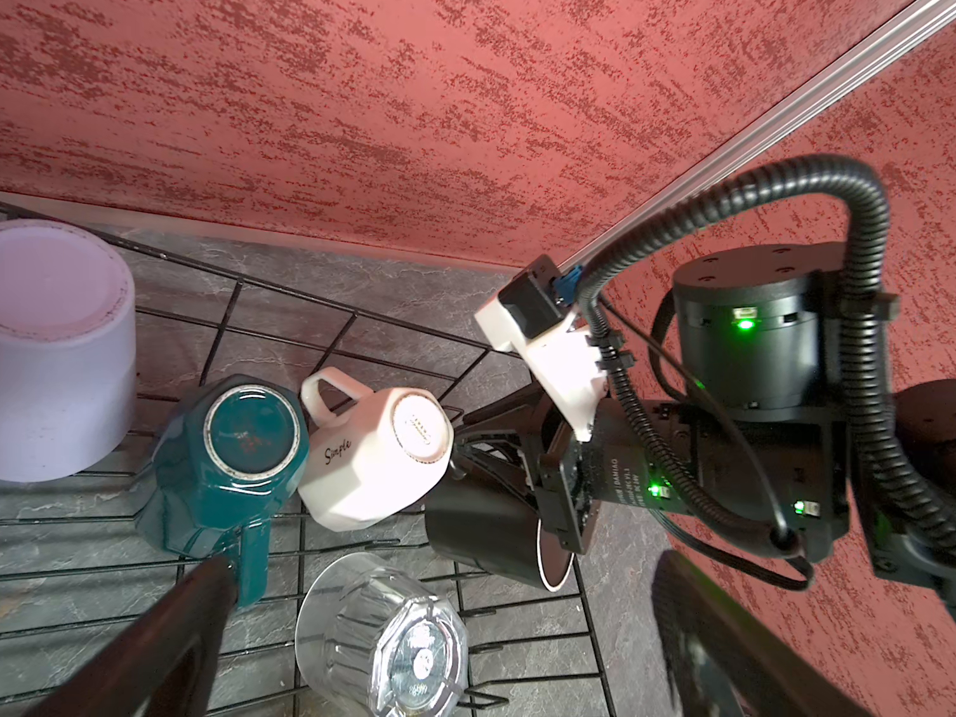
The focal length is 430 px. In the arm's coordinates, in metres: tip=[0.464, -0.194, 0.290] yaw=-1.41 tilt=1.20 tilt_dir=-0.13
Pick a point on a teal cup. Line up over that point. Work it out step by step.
Teal cup: at (219, 477)
Going straight down, the gripper lands at: (177, 643)
Offset right in the picture ≈ -0.026 m (measured parallel to the ground, though from here the point appears right of the landing spot)
Offset up in the picture ≈ 0.054 m
Picture right, in the arm's axes = (cos(yaw), sin(yaw)) = (cos(-1.41), sin(-1.41)) = (0.160, -0.987)
Picture up, in the arm's axes = (-sin(yaw), cos(yaw)) = (0.987, 0.160)
Move = offset right * picture right + offset up * picture up = -0.026 * (0.160, -0.987) + 0.054 * (0.987, 0.160) = (0.049, 0.034) m
Goal = tip + move = (0.464, -0.194) + (0.049, 0.034) = (0.513, -0.160) m
Length of the move = sqrt(0.049^2 + 0.034^2) = 0.060 m
Lined up before moving (within 0.02 m)? 0.060 >= 0.02, so no
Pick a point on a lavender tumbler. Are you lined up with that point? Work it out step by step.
Lavender tumbler: at (37, 345)
Going straight down, the gripper lands at: (177, 643)
Offset right in the picture ≈ -0.106 m
Offset up in the picture ≈ 0.082 m
Picture right, in the arm's axes = (cos(yaw), sin(yaw)) = (cos(-1.41), sin(-1.41)) = (0.160, -0.987)
Picture up, in the arm's axes = (-sin(yaw), cos(yaw)) = (0.987, 0.160)
Move = offset right * picture right + offset up * picture up = -0.106 * (0.160, -0.987) + 0.082 * (0.987, 0.160) = (0.064, 0.118) m
Goal = tip + move = (0.464, -0.194) + (0.064, 0.118) = (0.528, -0.076) m
Length of the move = sqrt(0.064^2 + 0.118^2) = 0.134 m
Lined up (within 0.02 m)? 0.134 >= 0.02, so no
